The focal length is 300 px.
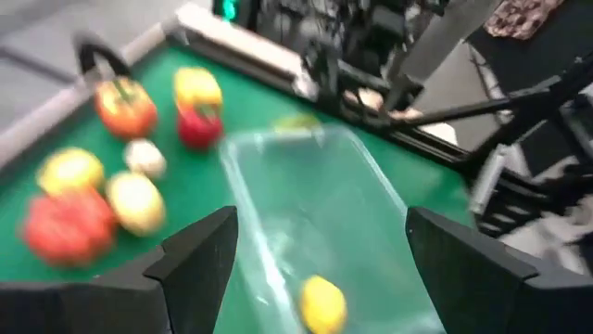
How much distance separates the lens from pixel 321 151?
43.1cm

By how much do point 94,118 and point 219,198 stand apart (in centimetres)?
23.4

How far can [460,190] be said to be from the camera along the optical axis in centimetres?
65.4

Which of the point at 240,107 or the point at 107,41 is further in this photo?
the point at 107,41

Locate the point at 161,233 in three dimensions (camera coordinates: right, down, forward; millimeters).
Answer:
(-179, 83, 391)

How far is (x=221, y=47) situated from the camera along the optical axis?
66.8 cm

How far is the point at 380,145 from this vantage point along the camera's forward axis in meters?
0.657

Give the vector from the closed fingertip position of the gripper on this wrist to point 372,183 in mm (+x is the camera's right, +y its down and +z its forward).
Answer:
(82, -2, 268)

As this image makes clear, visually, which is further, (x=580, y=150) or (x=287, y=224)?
(x=580, y=150)

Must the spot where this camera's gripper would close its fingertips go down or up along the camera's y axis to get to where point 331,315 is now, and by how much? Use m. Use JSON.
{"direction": "down", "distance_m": 0.155}

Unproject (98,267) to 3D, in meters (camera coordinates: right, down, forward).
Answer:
(-0.231, 0.113, 0.344)

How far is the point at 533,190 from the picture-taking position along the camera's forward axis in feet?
2.379

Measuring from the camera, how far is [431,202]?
0.599 metres

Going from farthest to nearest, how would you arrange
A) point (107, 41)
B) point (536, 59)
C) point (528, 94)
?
point (536, 59) > point (107, 41) > point (528, 94)

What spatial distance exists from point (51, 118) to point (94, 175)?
0.135 metres

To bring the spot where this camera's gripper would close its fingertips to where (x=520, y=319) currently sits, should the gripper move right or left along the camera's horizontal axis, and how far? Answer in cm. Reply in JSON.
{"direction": "right", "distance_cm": 3.4}

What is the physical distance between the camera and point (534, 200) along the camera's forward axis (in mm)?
710

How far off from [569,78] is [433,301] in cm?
63.2

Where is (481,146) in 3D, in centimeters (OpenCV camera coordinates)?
(40.4, -5.2, 65.7)

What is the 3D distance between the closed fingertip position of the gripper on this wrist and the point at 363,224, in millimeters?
307

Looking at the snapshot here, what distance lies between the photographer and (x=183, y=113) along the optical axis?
459 millimetres

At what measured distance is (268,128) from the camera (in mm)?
577

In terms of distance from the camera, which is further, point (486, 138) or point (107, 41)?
point (107, 41)

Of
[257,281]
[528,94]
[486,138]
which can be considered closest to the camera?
[257,281]

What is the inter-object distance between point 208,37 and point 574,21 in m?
3.551

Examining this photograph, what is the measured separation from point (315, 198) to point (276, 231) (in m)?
0.079

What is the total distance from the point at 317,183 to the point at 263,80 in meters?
0.304
